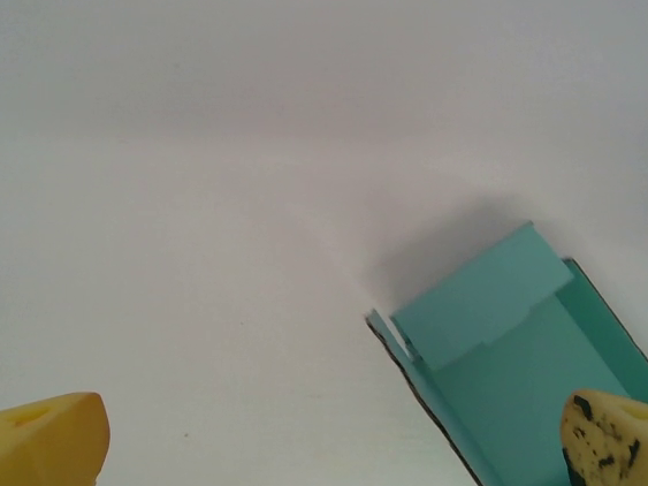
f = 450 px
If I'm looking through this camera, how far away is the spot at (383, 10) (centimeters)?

32.4 cm

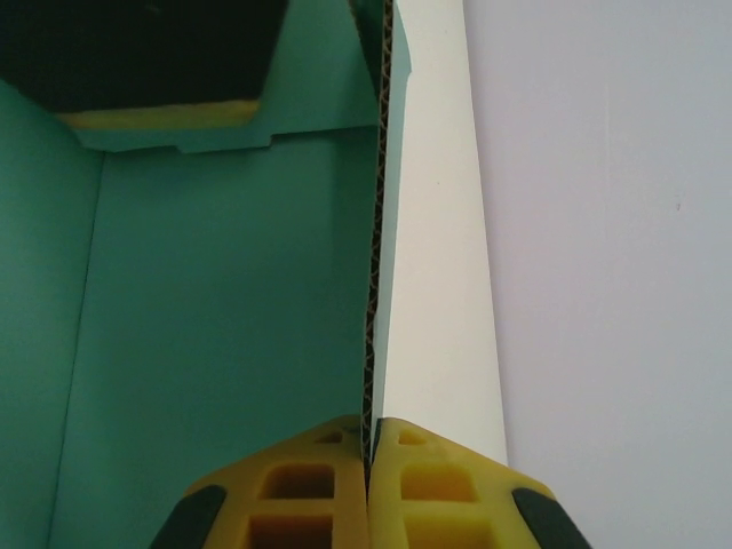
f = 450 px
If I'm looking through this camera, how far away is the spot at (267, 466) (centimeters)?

7.1 cm

